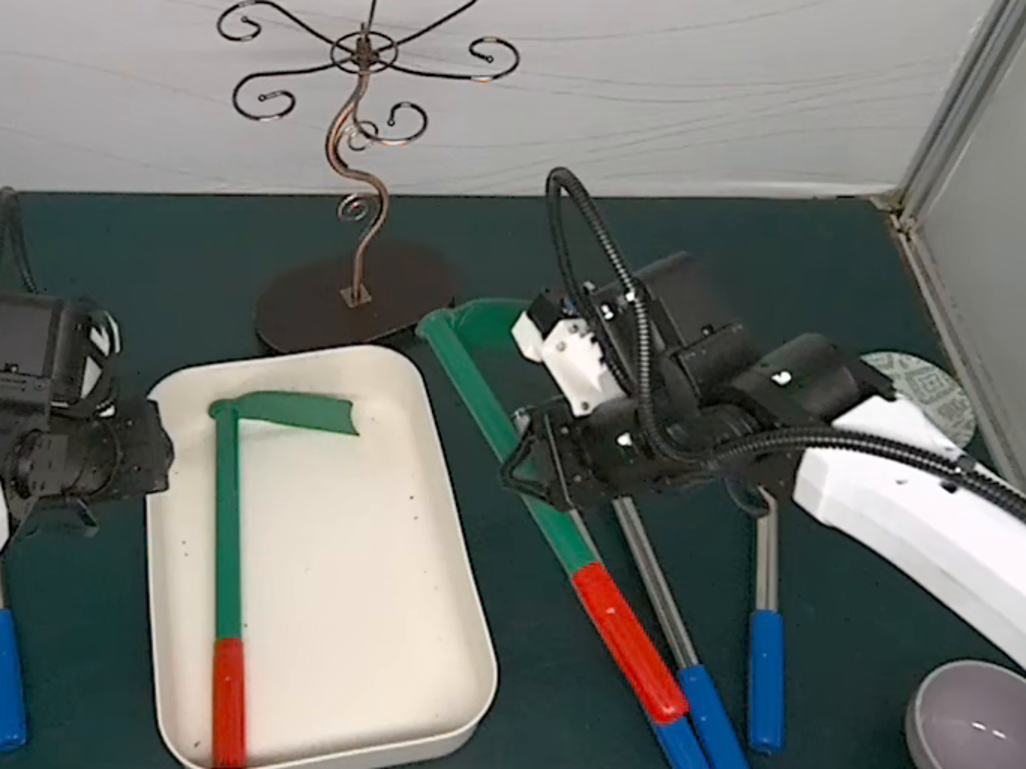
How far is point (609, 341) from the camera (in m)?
0.653
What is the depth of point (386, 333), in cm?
110.2
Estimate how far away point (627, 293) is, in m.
0.627
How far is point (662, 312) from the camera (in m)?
0.627
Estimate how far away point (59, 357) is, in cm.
67.7
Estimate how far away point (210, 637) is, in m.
0.906
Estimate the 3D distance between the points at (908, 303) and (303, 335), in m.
0.644
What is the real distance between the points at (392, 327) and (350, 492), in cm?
18.4
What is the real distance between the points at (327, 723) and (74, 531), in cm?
28.2
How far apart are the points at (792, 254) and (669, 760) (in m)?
0.597
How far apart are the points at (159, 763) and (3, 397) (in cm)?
31.0
